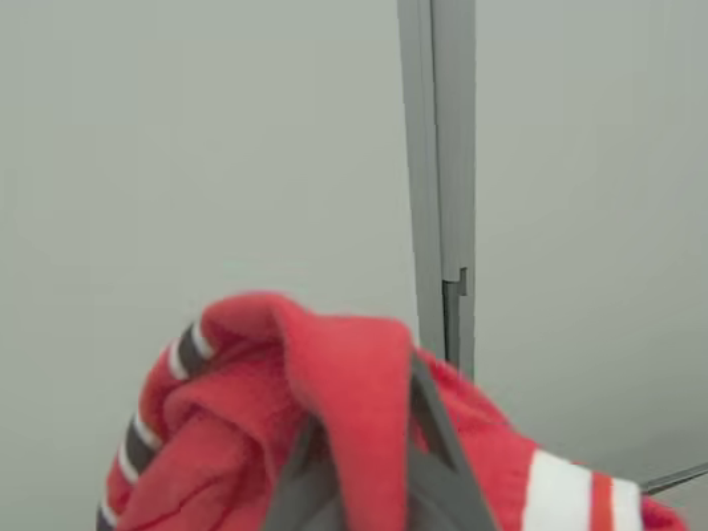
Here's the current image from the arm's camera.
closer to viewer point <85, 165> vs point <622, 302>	point <85, 165>
